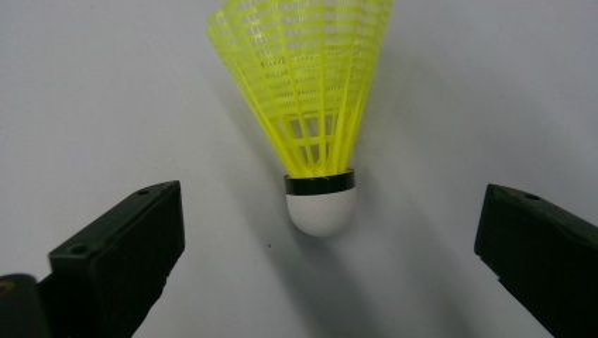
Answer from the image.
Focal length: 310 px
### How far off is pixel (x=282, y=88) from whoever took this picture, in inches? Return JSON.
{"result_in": 4.0}

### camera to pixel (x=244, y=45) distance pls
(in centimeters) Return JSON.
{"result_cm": 10.0}

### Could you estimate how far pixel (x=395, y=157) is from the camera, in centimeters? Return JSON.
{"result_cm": 13.0}

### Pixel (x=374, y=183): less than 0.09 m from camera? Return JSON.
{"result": false}

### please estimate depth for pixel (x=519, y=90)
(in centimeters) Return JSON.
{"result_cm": 13.0}

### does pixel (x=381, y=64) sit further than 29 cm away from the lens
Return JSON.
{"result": false}

